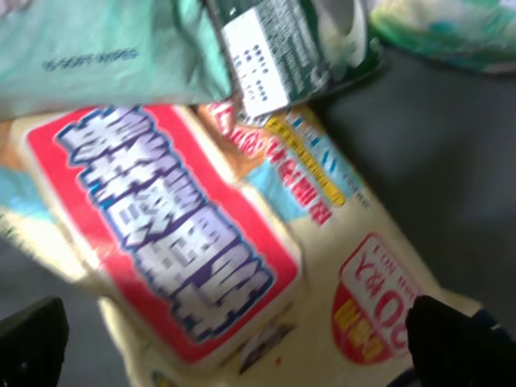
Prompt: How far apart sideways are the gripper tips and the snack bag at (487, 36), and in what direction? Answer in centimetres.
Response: right 8.3 centimeters

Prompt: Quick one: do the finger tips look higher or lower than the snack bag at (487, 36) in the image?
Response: lower

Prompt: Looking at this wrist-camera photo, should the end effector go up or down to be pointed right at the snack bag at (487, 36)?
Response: up

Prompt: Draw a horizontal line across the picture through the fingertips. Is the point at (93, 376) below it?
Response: yes

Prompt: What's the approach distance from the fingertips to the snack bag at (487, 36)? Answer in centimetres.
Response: 5.2 centimeters

